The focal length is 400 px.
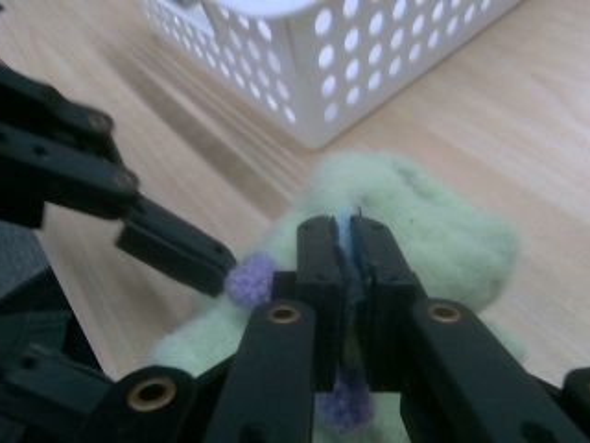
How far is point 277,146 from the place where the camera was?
0.722 ft

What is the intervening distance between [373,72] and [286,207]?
0.258ft

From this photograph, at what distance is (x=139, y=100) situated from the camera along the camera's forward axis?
264 millimetres

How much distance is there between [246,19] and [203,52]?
8.4cm

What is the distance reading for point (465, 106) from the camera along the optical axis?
0.213 meters

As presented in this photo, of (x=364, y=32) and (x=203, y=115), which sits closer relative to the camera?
(x=364, y=32)

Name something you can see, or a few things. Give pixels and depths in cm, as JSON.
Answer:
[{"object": "fluffy green sock", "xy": [426, 229], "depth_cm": 11.9}]

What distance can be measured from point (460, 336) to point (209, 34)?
7.78 inches

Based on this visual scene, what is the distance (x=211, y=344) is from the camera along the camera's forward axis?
0.314ft

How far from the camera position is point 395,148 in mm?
205

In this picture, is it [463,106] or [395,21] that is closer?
[395,21]

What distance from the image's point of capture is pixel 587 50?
221 millimetres

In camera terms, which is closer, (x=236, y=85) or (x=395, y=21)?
(x=395, y=21)

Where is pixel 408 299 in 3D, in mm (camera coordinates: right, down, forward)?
(21, 15, 74)

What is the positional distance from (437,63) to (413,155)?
73 millimetres

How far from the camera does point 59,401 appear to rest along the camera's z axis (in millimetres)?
93

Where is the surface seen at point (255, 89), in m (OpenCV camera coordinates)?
(-0.021, -0.071, 0.217)

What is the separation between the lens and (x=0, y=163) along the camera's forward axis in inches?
4.39
